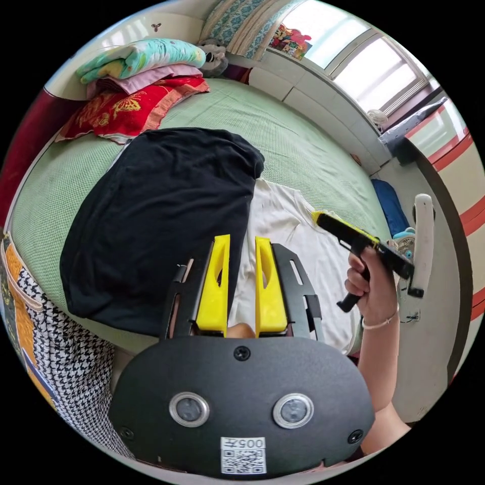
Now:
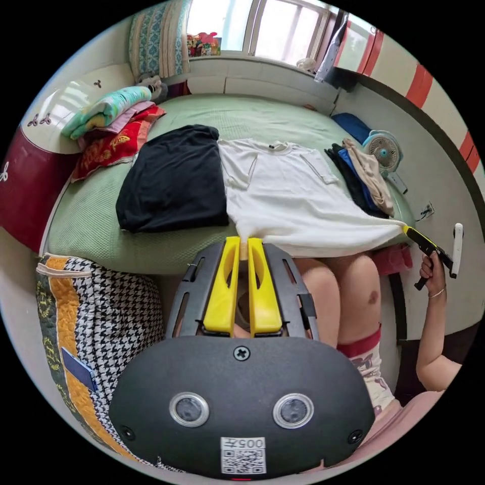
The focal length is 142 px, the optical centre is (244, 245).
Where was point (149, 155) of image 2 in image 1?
[139, 164]
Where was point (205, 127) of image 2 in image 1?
[249, 149]
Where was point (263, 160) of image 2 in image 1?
[302, 237]
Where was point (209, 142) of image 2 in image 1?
[244, 182]
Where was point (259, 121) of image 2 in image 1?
[312, 161]
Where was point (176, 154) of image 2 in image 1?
[180, 184]
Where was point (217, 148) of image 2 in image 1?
[251, 198]
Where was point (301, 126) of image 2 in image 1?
[348, 186]
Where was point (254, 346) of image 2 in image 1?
on the gripper
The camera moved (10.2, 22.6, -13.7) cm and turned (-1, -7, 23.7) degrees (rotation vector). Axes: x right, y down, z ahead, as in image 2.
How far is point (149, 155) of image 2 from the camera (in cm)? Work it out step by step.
In image 1: (139, 164)
Lens distortion: too large to triangulate
Depth by eye ≈ 33.7 cm
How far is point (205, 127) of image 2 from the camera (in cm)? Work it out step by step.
In image 1: (249, 149)
Lens distortion: too large to triangulate
Depth by eye ≈ 40.2 cm
